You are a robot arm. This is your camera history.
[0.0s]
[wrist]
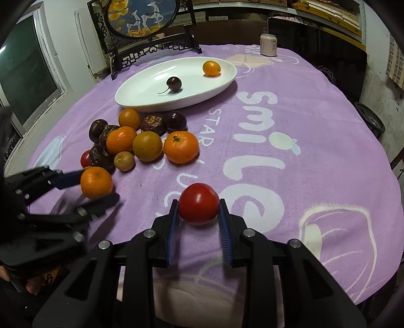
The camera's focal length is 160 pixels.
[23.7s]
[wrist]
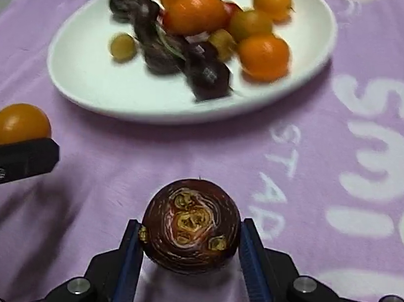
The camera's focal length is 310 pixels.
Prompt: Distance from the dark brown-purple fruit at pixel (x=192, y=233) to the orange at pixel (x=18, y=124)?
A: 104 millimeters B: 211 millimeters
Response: A

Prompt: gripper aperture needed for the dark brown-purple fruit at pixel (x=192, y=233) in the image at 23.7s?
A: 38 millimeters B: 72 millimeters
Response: A

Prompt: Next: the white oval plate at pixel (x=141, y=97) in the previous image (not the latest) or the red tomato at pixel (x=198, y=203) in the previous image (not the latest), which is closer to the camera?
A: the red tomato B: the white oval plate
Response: A

